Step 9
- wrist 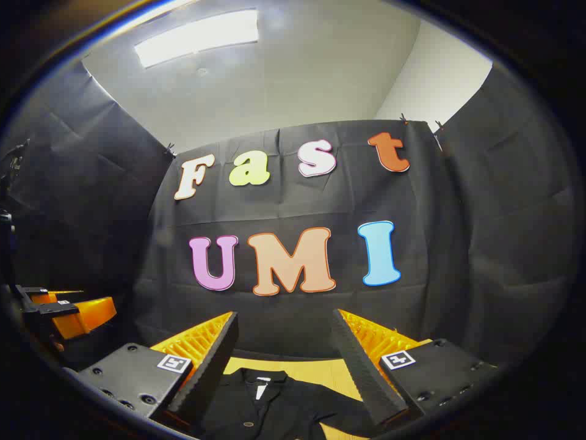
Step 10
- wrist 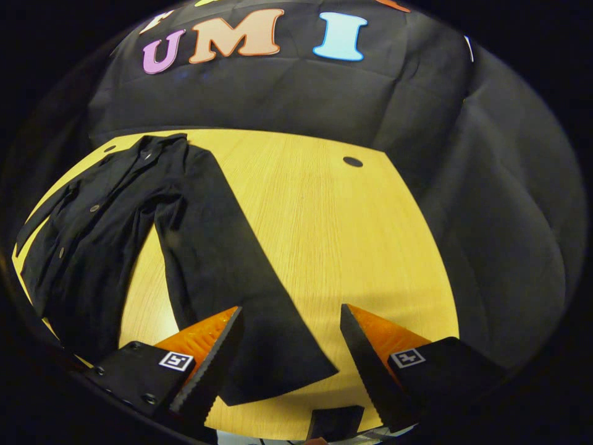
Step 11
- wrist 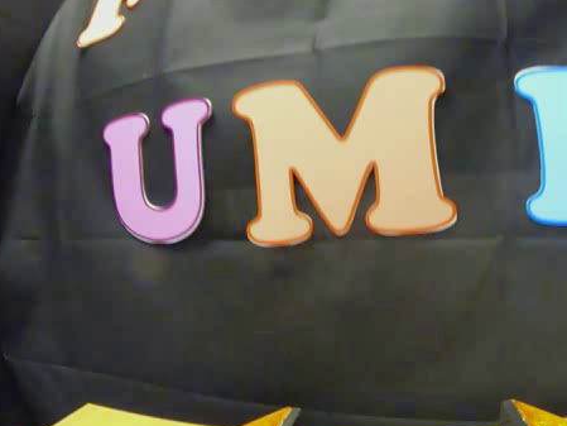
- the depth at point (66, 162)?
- 36.6 in
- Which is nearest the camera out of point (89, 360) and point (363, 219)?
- point (363, 219)
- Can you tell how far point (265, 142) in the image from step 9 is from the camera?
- 43.1 in
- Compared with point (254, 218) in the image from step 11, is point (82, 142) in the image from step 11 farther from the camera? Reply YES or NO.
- YES
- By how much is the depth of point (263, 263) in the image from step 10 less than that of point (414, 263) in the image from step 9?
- 18.5 in
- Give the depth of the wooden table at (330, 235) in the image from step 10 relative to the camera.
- 11.5 in
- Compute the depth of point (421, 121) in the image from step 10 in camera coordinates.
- 20.7 in
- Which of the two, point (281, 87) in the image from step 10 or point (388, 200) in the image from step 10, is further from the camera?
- point (281, 87) in the image from step 10
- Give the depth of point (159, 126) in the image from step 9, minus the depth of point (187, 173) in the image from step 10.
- 58.2 in
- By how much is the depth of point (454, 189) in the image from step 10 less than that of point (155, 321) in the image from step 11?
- 10.0 in
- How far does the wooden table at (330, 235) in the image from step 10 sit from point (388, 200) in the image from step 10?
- 7.3 in
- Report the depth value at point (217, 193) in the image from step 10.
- 12.9 in
